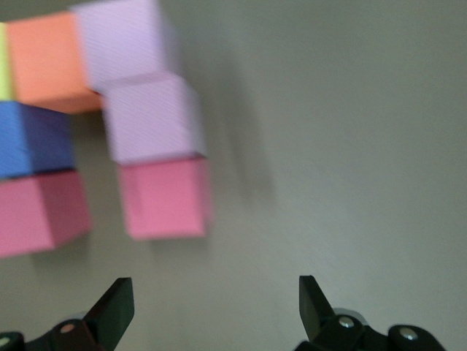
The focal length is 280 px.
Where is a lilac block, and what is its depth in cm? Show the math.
Pixel: (151, 116)
Endpoints: (146, 80), (159, 160)
Size in the image = √((159 - 146)² + (160 - 80)²) = 81 px
True size ≈ 5.9 cm
Depth = focal length · true size / size in the image = 280 · 5.9 / 81 = 20.4 cm
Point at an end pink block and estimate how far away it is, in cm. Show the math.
Pixel: (44, 213)
Endpoints: (35, 176), (47, 249)
Size in the image = √((47 - 35)² + (249 - 176)²) = 74 px
True size ≈ 6.2 cm
Depth = focal length · true size / size in the image = 280 · 6.2 / 74 = 23.5 cm
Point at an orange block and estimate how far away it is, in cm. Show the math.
Pixel: (47, 66)
Endpoints: (43, 16), (60, 111)
Size in the image = √((60 - 43)² + (111 - 16)²) = 97 px
True size ≈ 7.6 cm
Depth = focal length · true size / size in the image = 280 · 7.6 / 97 = 21.9 cm
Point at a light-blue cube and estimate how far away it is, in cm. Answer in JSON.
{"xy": [34, 133], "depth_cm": 24.3}
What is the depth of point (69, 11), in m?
0.270
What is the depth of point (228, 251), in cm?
28.0
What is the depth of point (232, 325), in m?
0.288
